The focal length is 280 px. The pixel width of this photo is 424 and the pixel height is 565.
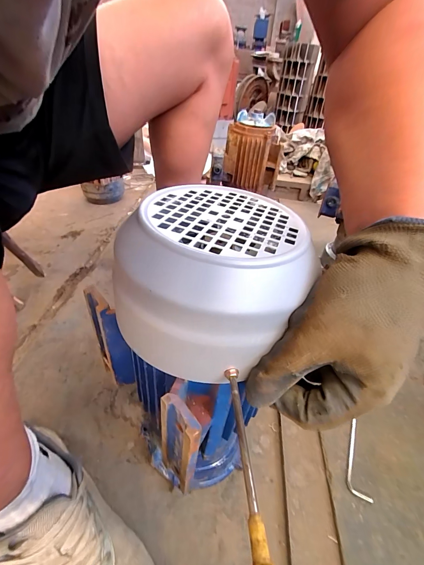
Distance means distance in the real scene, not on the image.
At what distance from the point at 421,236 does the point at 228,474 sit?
0.44m

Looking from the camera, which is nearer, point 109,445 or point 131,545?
point 131,545

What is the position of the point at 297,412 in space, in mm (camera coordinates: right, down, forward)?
(59, 90, 193)

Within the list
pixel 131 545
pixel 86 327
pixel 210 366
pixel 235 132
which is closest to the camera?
pixel 210 366

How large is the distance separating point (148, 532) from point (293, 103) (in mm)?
2440

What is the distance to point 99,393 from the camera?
528mm

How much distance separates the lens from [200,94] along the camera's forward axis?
20.30 inches

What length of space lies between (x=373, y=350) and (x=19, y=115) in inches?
17.65

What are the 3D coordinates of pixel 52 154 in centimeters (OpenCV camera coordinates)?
(-24.8, -19.9, 44.2)

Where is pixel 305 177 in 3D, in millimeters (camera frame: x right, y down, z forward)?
(460, -512, 1381)

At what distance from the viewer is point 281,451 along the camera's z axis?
0.48 m

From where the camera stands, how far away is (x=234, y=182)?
0.96m

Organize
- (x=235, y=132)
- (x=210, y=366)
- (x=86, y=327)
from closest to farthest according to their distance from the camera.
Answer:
(x=210, y=366)
(x=86, y=327)
(x=235, y=132)

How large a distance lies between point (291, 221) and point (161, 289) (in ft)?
0.42

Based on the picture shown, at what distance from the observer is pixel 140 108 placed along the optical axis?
1.608 ft

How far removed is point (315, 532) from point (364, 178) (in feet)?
1.52

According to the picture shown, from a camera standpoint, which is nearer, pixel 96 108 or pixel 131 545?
pixel 131 545

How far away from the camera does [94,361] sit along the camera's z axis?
0.58 m

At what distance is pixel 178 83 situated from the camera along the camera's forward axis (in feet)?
1.63

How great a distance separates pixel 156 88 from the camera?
48.4 centimetres

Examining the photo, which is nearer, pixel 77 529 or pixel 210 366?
pixel 210 366

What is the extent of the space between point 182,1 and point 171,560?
79.7cm

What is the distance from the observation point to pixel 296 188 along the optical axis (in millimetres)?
1358
